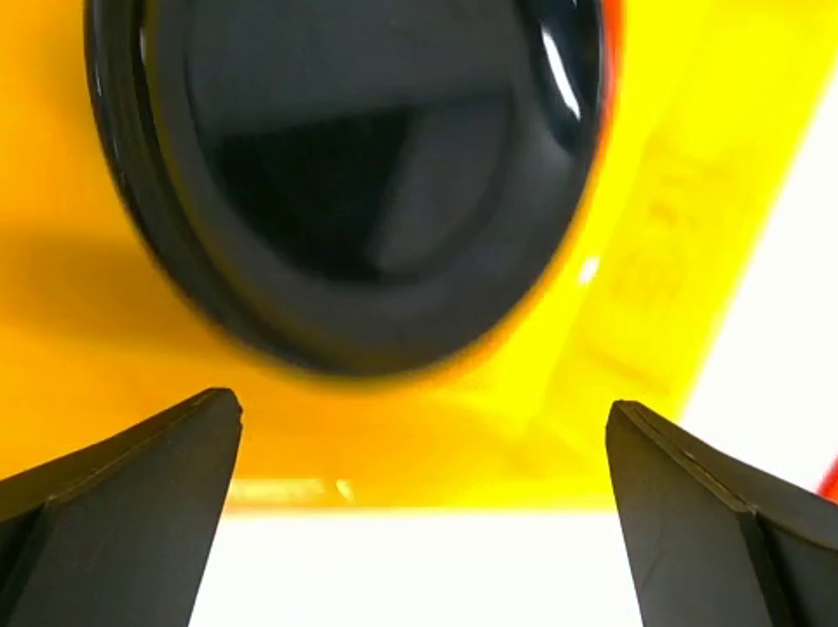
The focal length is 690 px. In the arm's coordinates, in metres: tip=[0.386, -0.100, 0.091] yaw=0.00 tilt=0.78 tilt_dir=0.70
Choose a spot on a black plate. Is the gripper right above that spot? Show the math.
Black plate: pixel (359, 117)
Spot straight below the gripper: (349, 360)
Error right in the image ≈ 0.009 m
Error up in the image ≈ 0.058 m
Image right, in the arm's axes = (cos(yaw), sin(yaw)) = (cos(0.00), sin(0.00)) = (1.000, 0.000)
Image up, in the arm's axes = (-sin(yaw), cos(yaw)) = (0.000, 1.000)
Move = error right × image right + error up × image up = 0.009 × (1.000, 0.000) + 0.058 × (0.000, 1.000) = (0.009, 0.058) m
Goal = tip + move = (0.386, -0.100) + (0.009, 0.058) = (0.395, -0.042) m
Length of the move = √(0.009² + 0.058²) = 0.059 m
Lined up (within 0.02 m)? 0.059 ≥ 0.02, so no
